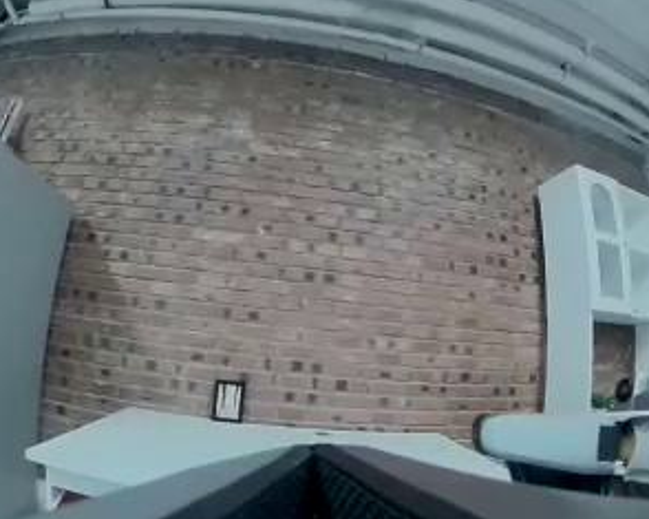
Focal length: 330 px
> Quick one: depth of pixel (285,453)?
About 102 mm from the camera.
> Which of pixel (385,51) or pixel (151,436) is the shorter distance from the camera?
Pixel (151,436) is in front.
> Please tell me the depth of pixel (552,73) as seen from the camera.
It's roughly 1524 mm from the lens.
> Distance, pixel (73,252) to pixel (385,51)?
~1797 mm
